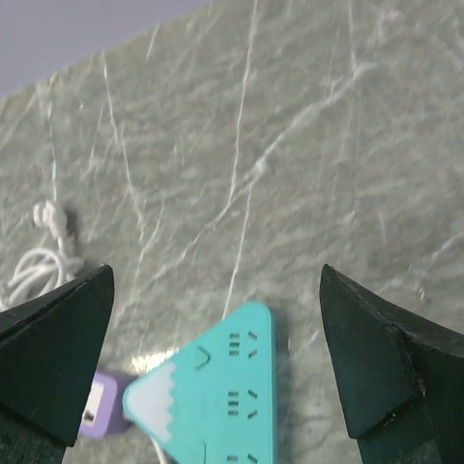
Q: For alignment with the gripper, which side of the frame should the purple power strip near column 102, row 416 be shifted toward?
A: Right.
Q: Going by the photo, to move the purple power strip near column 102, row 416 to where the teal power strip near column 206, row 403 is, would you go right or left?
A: Right.
